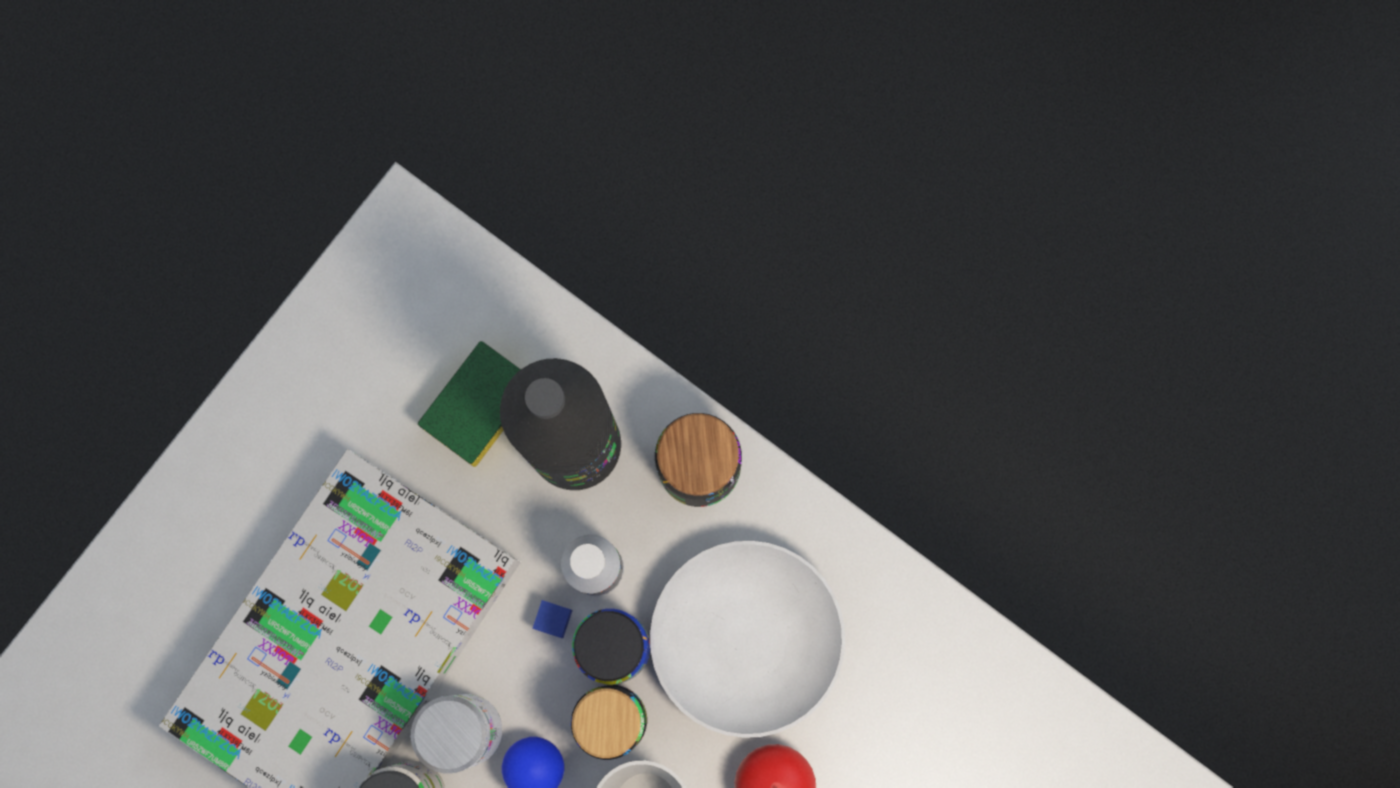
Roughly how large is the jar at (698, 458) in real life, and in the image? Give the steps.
Physical span ≈ 8.4 cm
Opposite edges: (698, 413), (698, 506)
Span in the image = 506 − 413 = 93 px
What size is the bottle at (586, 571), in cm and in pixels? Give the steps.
Physical span ≈ 5.0 cm
Opposite edges: (572, 586), (612, 545)
Span in the image = √((612 − 572)² + (586 − 545)²) = 57 px
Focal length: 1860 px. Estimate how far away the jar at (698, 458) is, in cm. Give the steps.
Distance from the camera = focal length × physical span / span in the image = 1860 × 8.4 / 93 = 168.0 cm
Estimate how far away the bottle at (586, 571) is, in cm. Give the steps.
Distance from the camera = focal length × physical span / span in the image = 1860 × 5.0 / 57 = 163.2 cm
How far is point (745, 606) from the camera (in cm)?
173.4
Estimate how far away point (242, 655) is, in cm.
168.5
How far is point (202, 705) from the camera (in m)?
1.679
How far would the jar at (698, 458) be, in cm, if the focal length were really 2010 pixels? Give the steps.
Distance from the camera = focal length × physical span / span in the image = 2010 × 8.4 / 93 = 181.5 cm
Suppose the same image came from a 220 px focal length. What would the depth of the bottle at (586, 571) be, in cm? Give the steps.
Distance from the camera = focal length × physical span / span in the image = 220 × 5.0 / 57 = 19.3 cm
